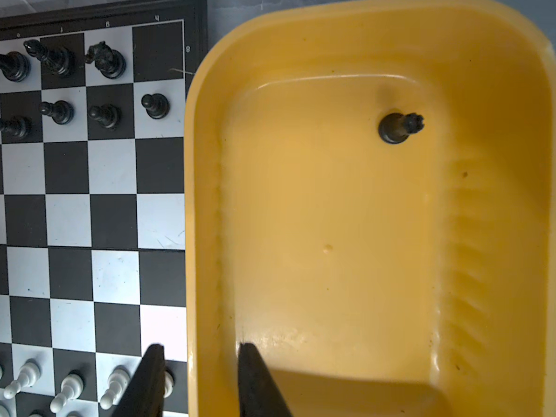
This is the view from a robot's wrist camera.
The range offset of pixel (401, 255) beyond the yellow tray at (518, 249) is 49 mm.
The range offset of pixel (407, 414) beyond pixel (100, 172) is 42 mm.
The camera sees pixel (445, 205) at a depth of 224 mm.
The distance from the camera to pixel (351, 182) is 222 mm.
